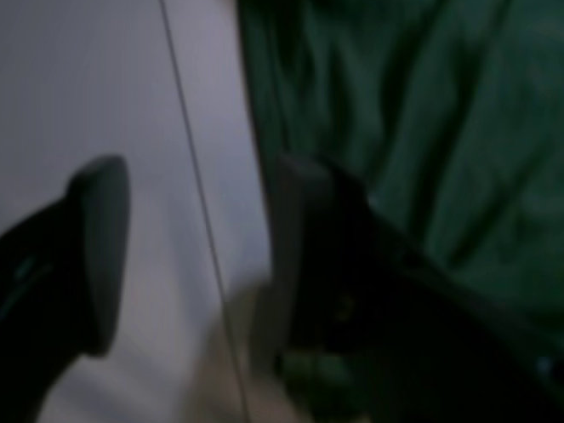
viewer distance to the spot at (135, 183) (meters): 0.23
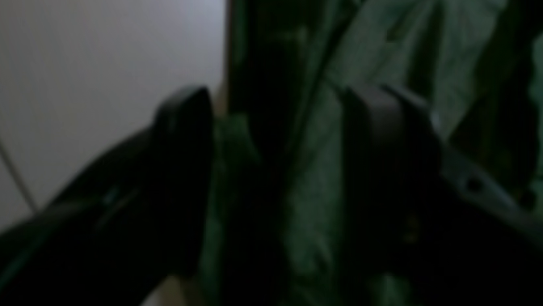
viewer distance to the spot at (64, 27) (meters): 0.13
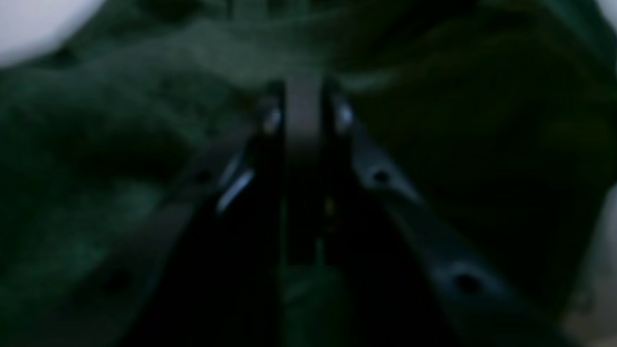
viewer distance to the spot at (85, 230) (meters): 0.15
